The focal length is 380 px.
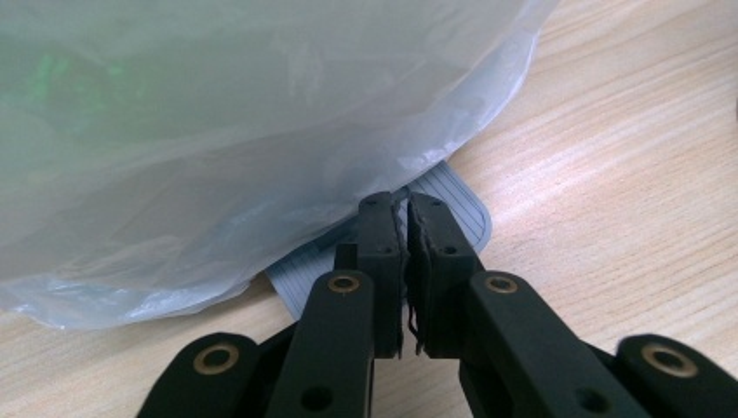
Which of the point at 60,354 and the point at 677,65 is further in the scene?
the point at 677,65

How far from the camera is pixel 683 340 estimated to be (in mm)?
104

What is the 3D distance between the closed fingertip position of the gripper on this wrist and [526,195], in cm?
5.3

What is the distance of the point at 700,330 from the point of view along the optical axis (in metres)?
0.10

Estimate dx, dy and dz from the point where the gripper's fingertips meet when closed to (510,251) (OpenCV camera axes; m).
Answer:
(0.037, 0.006, 0.010)

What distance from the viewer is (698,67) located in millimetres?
164

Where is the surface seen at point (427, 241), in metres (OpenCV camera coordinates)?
(0.012, 0.006, 0.076)

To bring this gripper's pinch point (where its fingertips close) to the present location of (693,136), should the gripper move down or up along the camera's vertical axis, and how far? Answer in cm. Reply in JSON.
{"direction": "up", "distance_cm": 3.5}

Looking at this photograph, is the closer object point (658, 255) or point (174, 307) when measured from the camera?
point (174, 307)

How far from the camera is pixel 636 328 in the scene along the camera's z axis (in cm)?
10.7

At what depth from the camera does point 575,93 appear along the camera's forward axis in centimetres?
16.2

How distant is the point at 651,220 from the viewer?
4.93 inches

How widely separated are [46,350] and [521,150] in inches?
7.00

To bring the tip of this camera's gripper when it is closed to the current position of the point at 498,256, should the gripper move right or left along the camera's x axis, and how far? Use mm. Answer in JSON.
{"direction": "right", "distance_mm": 33}

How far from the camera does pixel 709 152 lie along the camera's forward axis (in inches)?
5.45

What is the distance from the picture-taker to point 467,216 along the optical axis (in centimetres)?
11.9

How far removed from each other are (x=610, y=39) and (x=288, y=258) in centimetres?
18.5

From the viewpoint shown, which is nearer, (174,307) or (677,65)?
(174,307)

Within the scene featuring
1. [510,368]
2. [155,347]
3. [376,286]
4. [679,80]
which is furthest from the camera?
[679,80]

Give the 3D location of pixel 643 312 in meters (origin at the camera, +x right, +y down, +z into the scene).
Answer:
(0.080, 0.030, 0.109)

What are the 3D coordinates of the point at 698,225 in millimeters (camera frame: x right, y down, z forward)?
(108, 5, 123)

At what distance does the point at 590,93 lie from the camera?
16.1 cm

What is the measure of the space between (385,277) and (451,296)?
0.043ft

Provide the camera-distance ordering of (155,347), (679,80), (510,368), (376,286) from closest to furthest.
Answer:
(510,368) < (376,286) < (155,347) < (679,80)

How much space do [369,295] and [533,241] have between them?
0.08 metres

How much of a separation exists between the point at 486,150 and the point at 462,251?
0.290 ft

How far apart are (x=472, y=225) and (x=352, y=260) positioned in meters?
0.05
